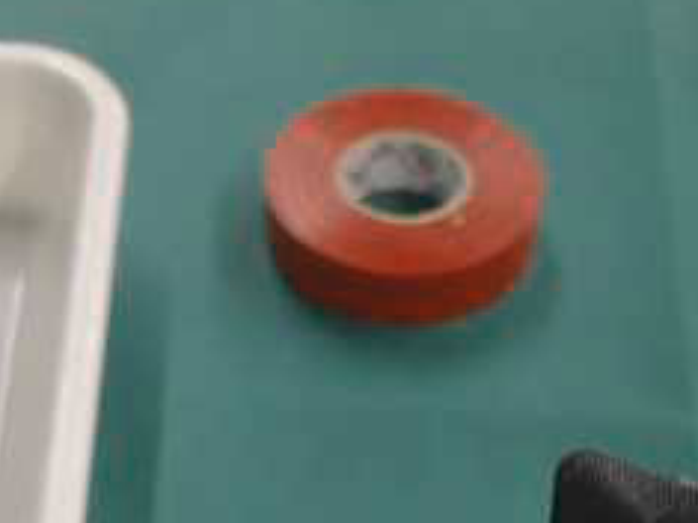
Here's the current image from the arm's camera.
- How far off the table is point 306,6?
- 0 millimetres.
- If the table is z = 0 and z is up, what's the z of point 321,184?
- 18 millimetres.
